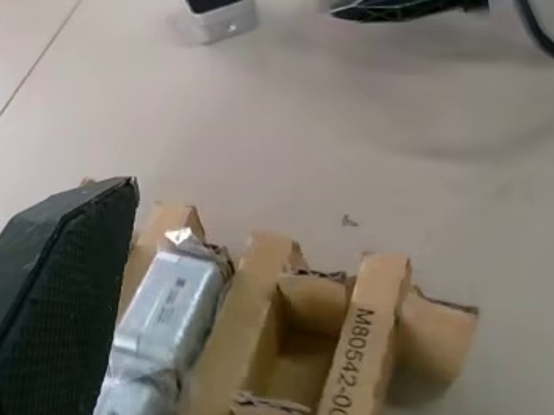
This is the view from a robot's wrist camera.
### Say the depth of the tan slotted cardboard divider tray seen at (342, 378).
20.8 cm.

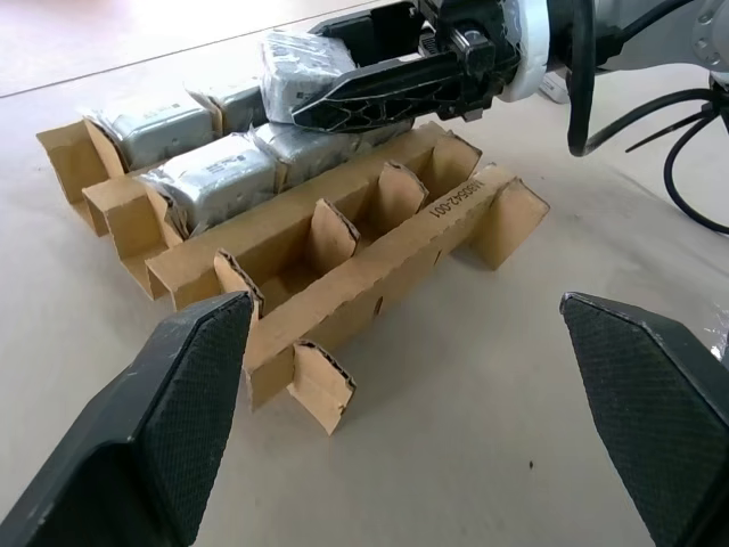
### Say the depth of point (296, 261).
21.4 cm.

